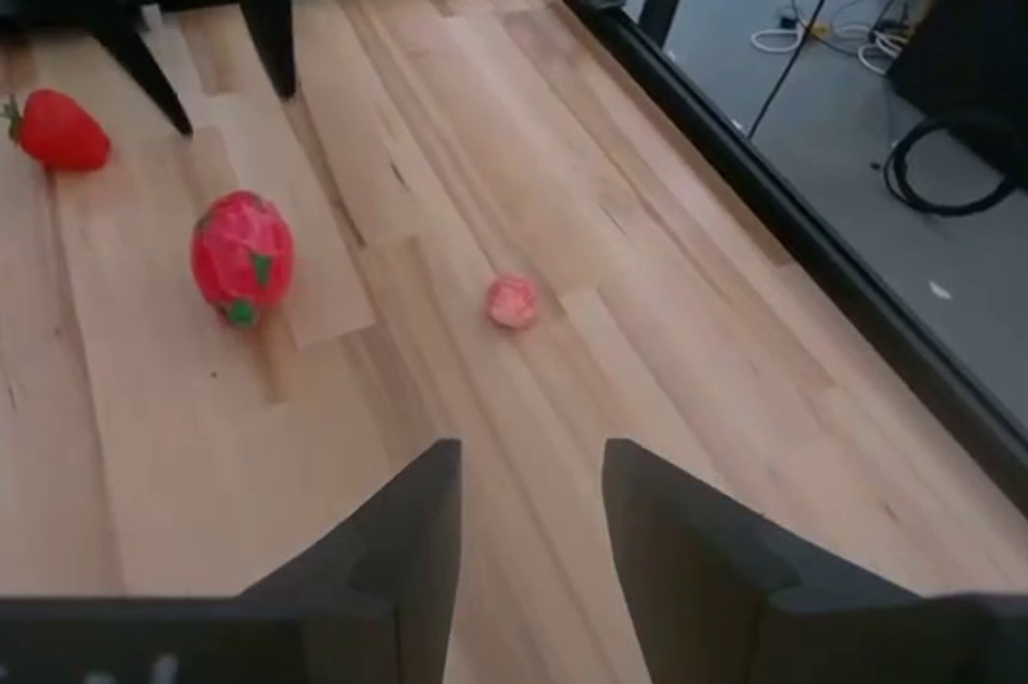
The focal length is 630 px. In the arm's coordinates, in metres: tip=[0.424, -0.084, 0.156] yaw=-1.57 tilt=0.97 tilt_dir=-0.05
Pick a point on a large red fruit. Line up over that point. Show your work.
Large red fruit: at (244, 242)
Spot straight below the gripper: (477, 639)
Error right in the image: about -0.112 m
Error up in the image: about 0.156 m
Image right, in the arm's axes = (cos(yaw), sin(yaw)) = (cos(-1.57), sin(-1.57)) = (0.001, -1.000)
Image up, in the arm's axes = (-sin(yaw), cos(yaw)) = (1.000, 0.001)
Move = error right * image right + error up * image up = -0.112 * (0.001, -1.000) + 0.156 * (1.000, 0.001) = (0.156, 0.112) m
New position = tip + move = (0.424, -0.084) + (0.156, 0.112) = (0.580, 0.028) m
Distance to move = sqrt(0.156^2 + 0.112^2) = 0.192 m
Lined up before the move (within 0.02 m)? 0.192 >= 0.02, so no
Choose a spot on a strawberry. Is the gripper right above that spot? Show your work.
Strawberry: at (58, 136)
Spot straight below the gripper: (477, 639)
Error right in the image: about -0.234 m
Error up in the image: about 0.241 m
Image right, in the arm's axes = (cos(yaw), sin(yaw)) = (cos(-1.57), sin(-1.57)) = (0.001, -1.000)
Image up, in the arm's axes = (-sin(yaw), cos(yaw)) = (1.000, 0.001)
Move = error right * image right + error up * image up = -0.234 * (0.001, -1.000) + 0.241 * (1.000, 0.001) = (0.241, 0.234) m
New position = tip + move = (0.424, -0.084) + (0.241, 0.234) = (0.665, 0.150) m
Distance to move = sqrt(0.241^2 + 0.234^2) = 0.336 m
Lined up (within 0.02 m)? 0.336 >= 0.02, so no
